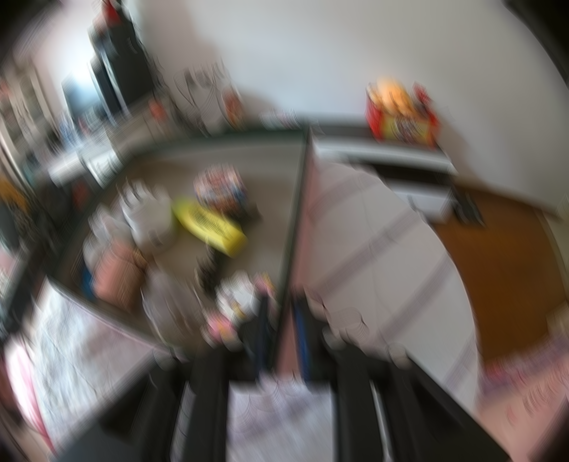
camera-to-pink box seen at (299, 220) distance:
138 millimeters
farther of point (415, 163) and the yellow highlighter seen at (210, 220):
Point (415, 163)
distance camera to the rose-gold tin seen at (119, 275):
147 millimeters
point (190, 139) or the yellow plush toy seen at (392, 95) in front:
Point (190, 139)
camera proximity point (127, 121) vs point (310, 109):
Point (127, 121)
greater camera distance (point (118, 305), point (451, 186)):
Point (451, 186)
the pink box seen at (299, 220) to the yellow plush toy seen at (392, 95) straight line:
953 millimeters
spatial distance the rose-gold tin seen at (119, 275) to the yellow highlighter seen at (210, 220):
94 millimeters
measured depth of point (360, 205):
203 millimeters
